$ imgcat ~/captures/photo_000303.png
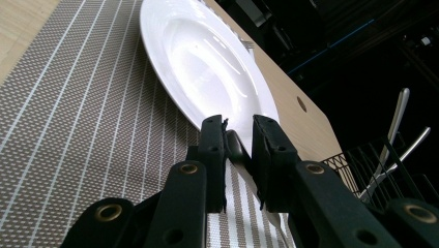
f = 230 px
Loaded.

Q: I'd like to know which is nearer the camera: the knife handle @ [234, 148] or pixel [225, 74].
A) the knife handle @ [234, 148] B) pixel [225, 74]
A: A
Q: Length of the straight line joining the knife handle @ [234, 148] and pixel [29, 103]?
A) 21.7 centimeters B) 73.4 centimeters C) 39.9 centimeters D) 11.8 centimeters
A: D
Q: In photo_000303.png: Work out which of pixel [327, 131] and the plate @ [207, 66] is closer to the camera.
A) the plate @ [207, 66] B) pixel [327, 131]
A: A
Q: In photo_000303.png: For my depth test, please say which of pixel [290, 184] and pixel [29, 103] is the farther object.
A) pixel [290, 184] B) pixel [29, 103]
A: B
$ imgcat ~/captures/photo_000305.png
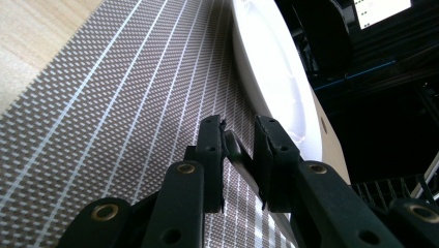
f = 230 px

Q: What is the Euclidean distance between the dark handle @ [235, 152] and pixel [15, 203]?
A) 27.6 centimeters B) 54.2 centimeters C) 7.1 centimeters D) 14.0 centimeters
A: C
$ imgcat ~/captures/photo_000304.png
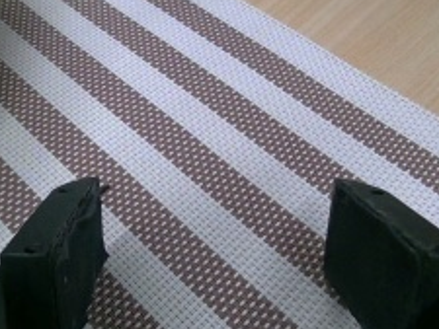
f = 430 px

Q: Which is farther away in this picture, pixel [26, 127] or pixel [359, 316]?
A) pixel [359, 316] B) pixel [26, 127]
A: B
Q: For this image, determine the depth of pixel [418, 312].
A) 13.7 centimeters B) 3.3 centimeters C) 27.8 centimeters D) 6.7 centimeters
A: D
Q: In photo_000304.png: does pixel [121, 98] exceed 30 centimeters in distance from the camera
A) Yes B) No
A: B
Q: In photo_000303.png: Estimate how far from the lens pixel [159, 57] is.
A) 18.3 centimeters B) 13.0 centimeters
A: A
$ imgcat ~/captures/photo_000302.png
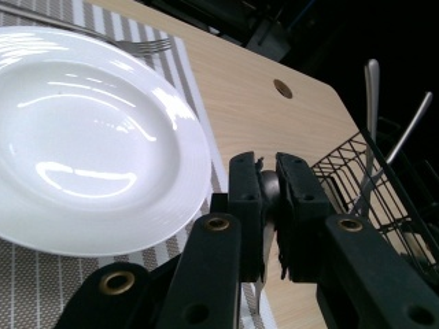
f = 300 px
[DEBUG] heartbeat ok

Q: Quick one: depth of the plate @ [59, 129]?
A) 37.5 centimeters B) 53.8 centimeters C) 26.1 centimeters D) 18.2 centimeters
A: C
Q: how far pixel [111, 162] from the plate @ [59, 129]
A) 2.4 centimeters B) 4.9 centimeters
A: B
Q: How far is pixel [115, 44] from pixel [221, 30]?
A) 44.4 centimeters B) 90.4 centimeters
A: B
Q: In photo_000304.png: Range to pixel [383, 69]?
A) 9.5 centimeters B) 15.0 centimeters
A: B
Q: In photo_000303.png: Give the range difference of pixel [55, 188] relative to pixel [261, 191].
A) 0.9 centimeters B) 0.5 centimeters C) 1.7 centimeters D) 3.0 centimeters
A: D
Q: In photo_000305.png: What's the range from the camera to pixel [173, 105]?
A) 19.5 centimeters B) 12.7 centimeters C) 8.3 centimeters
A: B
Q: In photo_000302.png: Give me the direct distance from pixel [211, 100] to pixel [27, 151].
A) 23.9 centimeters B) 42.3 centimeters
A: A
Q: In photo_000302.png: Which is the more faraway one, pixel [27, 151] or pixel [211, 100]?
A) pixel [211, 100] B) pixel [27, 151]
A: A
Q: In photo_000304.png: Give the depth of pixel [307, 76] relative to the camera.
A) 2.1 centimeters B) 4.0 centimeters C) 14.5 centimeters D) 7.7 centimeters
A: C
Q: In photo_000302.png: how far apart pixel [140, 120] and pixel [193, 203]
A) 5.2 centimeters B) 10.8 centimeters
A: B
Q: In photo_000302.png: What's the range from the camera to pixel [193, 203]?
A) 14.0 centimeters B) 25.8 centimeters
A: B
